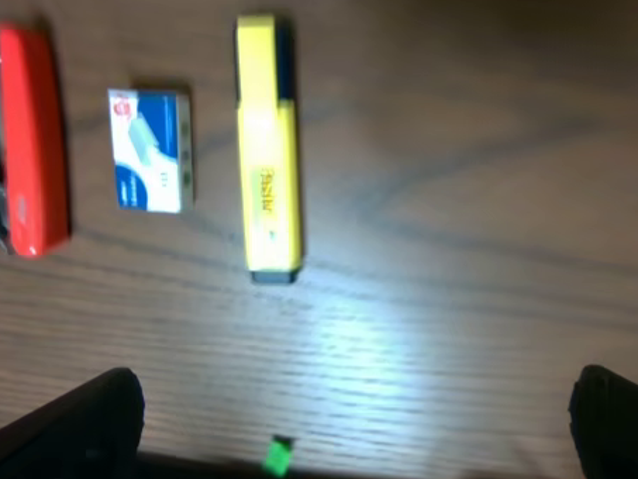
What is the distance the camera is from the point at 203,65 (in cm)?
20.9

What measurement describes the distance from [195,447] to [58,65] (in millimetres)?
211

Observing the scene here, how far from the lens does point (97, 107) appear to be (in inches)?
8.76

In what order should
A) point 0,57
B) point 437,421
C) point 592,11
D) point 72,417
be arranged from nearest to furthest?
point 72,417 → point 592,11 → point 0,57 → point 437,421

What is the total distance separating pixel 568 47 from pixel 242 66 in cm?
13.5

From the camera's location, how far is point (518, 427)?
0.751 feet

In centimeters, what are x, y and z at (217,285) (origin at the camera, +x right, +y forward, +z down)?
(-5.1, 23.7, 2.3)

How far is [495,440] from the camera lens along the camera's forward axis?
23.3cm

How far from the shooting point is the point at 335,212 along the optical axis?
21.6 cm

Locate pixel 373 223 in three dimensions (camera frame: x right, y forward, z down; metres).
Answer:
(0.026, 0.215, -0.008)

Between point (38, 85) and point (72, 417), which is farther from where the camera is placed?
point (38, 85)

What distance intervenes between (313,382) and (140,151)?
0.464ft

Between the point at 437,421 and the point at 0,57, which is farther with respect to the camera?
the point at 437,421

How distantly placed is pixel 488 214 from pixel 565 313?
62mm

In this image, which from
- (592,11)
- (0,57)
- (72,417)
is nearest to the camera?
(72,417)

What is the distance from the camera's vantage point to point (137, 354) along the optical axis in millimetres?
257

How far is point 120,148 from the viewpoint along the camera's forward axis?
0.682 feet

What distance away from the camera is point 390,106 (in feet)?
0.654

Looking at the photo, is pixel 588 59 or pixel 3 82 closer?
pixel 588 59

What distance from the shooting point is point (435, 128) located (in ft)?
0.651

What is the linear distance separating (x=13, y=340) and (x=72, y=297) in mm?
49

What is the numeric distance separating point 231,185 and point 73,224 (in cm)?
8.8

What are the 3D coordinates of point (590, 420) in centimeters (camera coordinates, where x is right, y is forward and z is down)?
(5.2, 8.4, 3.5)
